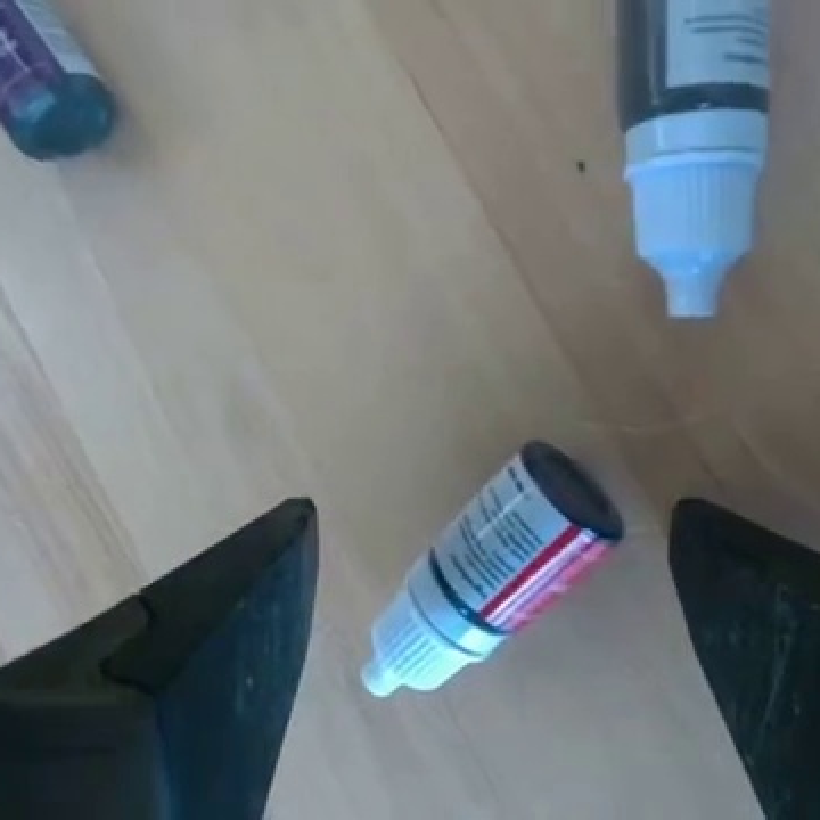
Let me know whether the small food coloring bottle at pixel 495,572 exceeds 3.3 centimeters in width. nope
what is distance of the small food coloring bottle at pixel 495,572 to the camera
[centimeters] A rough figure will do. 10
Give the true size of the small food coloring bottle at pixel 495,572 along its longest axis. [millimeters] 49
